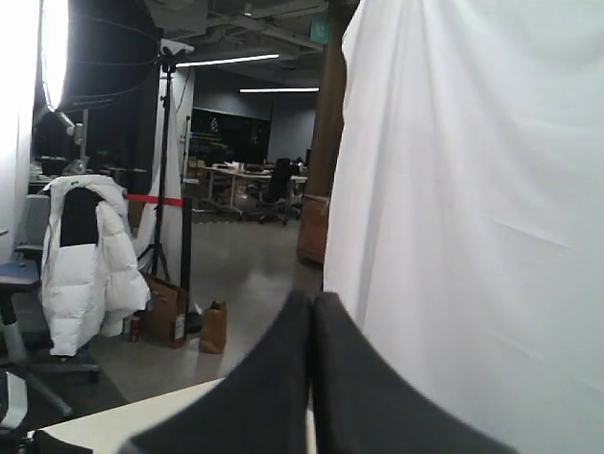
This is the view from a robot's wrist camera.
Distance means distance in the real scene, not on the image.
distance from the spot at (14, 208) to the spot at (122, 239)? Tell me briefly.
Roughly 0.56 m in a straight line.

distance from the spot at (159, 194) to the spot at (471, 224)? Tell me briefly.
Roughly 2.31 m in a straight line.

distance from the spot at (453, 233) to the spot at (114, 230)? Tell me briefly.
Roughly 1.50 m in a straight line.

